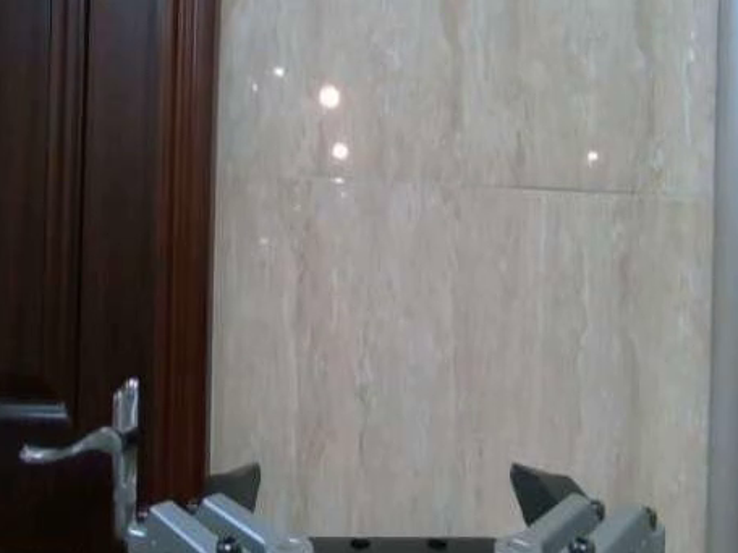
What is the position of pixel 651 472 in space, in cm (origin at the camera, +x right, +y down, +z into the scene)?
(29.5, 15.4, 54.3)

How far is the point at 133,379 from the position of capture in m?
0.626

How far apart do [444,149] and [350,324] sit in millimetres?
167

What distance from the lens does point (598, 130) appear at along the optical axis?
0.555 m

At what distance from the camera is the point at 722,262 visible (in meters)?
0.544

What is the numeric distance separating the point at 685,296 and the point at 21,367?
0.761m

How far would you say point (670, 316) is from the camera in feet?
1.805

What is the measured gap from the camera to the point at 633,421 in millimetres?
545

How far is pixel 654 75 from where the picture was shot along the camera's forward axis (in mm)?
559

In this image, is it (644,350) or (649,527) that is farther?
(644,350)

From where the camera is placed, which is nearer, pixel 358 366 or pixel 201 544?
pixel 201 544

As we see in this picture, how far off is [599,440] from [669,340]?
0.108 m

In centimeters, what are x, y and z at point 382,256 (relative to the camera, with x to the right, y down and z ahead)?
(1.4, -1.6, 54.2)

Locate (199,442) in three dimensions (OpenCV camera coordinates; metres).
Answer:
(-0.166, 0.122, 0.508)

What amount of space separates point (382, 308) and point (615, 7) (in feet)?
1.117

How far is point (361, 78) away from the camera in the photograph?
549 millimetres

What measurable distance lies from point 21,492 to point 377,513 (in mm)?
440

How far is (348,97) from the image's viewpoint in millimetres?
547

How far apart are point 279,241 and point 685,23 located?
1.508ft

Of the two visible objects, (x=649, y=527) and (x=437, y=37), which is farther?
(x=437, y=37)

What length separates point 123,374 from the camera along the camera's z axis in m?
0.627
